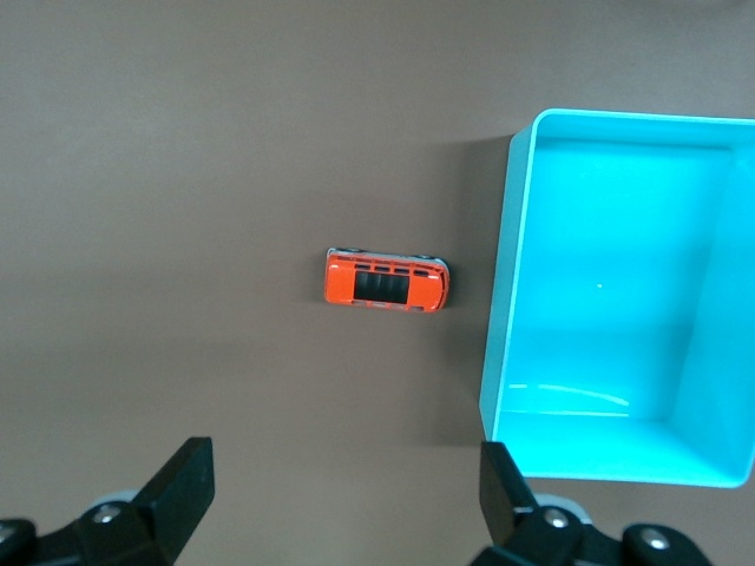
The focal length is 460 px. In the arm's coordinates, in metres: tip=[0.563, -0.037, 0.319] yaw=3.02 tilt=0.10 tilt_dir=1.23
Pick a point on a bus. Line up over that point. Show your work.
Bus: at (388, 282)
Going straight down, the gripper lands at: (372, 287)
Error right in the picture ≈ 0.016 m
Error up in the picture ≈ 0.004 m
Picture right, in the arm's axes = (cos(yaw), sin(yaw)) = (cos(3.02), sin(3.02)) = (-0.993, 0.121)
Picture up, in the arm's axes = (-sin(yaw), cos(yaw)) = (-0.121, -0.993)
Move = error right × picture right + error up × picture up = 0.016 × (-0.993, 0.121) + 0.004 × (-0.121, -0.993) = (-0.016, -0.002) m
Target = tip + move = (0.563, -0.037) + (-0.016, -0.002) = (0.547, -0.039) m
Length of the move = √((-0.016)² + (-0.002)²) = 0.016 m
Already lined up (within 0.02 m)? 0.016 < 0.02, so yes
